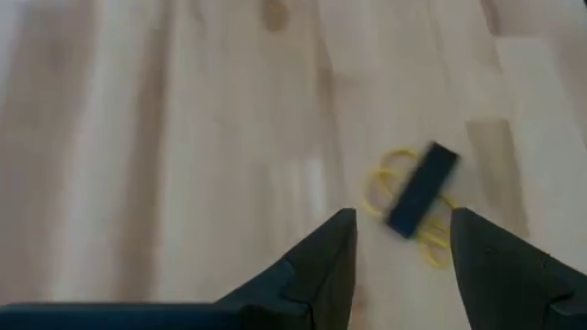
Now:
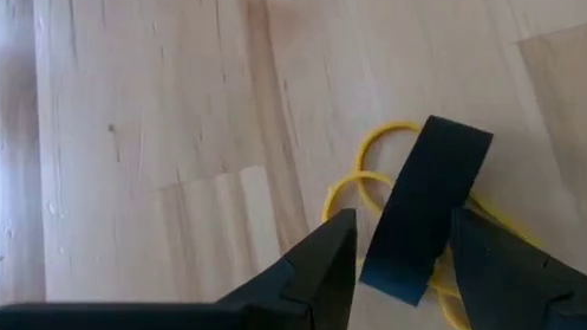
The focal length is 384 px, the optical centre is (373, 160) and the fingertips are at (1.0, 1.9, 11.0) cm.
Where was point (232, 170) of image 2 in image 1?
[300, 160]
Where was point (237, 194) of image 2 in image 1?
[303, 174]
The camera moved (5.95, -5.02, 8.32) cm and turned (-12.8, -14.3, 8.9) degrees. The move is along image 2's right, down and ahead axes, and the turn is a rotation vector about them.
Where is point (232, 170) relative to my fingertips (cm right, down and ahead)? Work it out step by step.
In image 1: (300, 160)
Lens distortion: small
Corrected for the turn = (300, 160) rotated by (12.8, 14.3, -8.9) degrees = (390, 77)
Disparity in x = 390 − 232 = 158 px
Pixels from centre = 390 − 373 = 17 px
Depth = (focal length × move right − pixels from centre × move ahead) ÷ disparity = (384 × 5.95 − 17 × 8.32) ÷ 158 = (2284.8 − 141.44) ÷ 158 = 2143.36 ÷ 158 = 13.6 cm
Right of the camera = (x − centre x) × depth ÷ focal length = (232 − 373) × 13.6 ÷ 384 = -5.0 cm
Down from the camera = (y − centre y) × depth ÷ focal length = (170 − 160) × 13.6 ÷ 384 = 0.4 cm
From the fingertips = (right, down, depth) − fingertips = (-5.0, 0.4, 13.6) − (1.0, 1.9, 11.0) = (-6.0, -1.5, 2.6) cm
Would the fingertips close on that exact spot? no
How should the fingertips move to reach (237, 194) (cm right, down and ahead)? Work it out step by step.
In image 1: (303, 174)
Lens distortion: small
Corrected for the turn = (303, 174) rotated by (12.8, 14.3, -8.9) degrees = (396, 91)
Disparity in x = 396 − 237 = 159 px
Pixels from centre = 396 − 373 = 23 px
Depth = (focal length × move right − pixels from centre × move ahead) ÷ disparity = (384 × 5.95 − 23 × 8.32) ÷ 159 = (2284.8 − 191.36) ÷ 159 = 2093.44 ÷ 159 = 13.2 cm
Right of the camera = (x − centre x) × depth ÷ focal length = (237 − 373) × 13.2 ÷ 384 = -4.7 cm
Down from the camera = (y − centre y) × depth ÷ focal length = (194 − 160) × 13.2 ÷ 384 = 1.2 cm
From the fingertips = (right, down, depth) − fingertips = (-4.7, 1.2, 13.2) − (1.0, 1.9, 11.0) = (-5.7, -0.7, 2.2) cm
Would the fingertips close on that exact spot? no
